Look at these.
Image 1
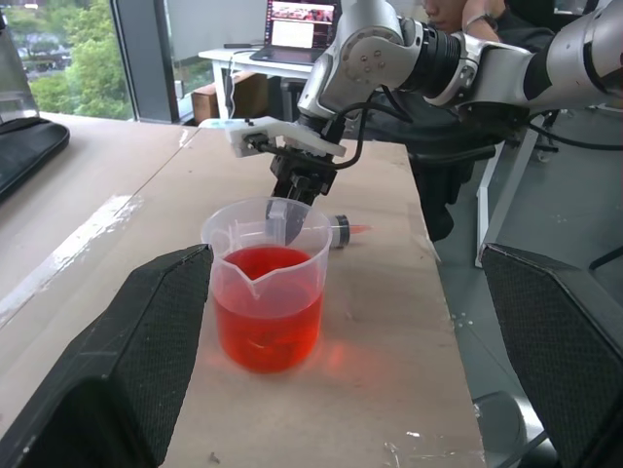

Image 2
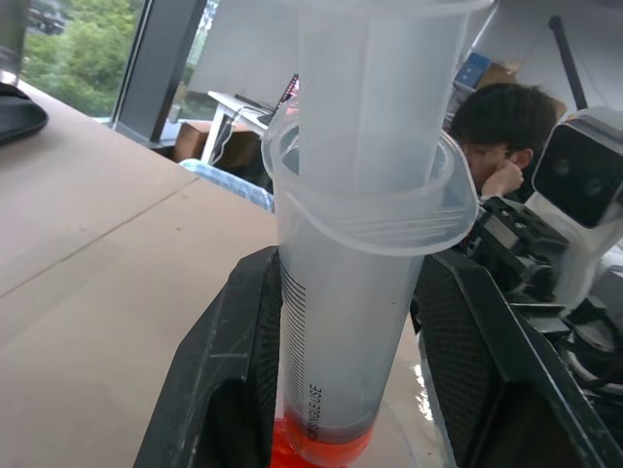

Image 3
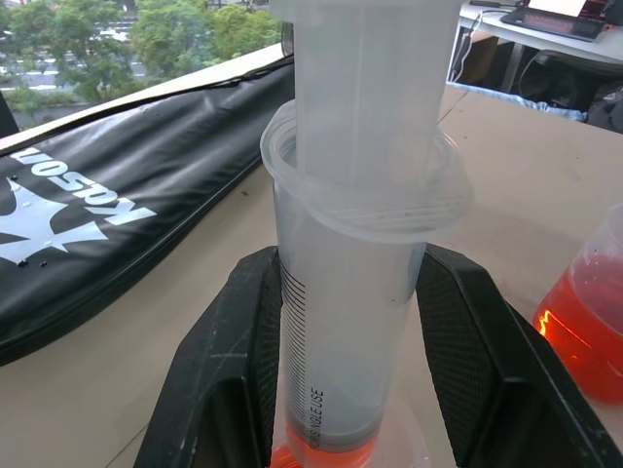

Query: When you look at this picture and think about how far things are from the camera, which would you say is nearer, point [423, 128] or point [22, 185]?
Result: Point [423, 128].
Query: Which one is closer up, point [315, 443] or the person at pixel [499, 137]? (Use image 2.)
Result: Point [315, 443].
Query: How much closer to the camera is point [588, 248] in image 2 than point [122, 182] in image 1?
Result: 31.8 cm.
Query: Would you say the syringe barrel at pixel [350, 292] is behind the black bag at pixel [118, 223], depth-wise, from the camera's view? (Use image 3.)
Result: No.
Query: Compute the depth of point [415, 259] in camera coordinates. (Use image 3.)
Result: 8.4 cm.
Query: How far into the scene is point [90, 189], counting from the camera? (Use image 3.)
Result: 32.1 cm.
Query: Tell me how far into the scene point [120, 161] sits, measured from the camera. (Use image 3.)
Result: 35.1 cm.
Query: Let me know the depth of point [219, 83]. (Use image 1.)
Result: 153.8 cm.
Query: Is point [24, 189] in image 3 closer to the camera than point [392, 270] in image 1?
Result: Yes.
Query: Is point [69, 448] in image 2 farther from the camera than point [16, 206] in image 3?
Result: No.
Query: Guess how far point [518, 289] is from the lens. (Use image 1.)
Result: 8.5 cm.
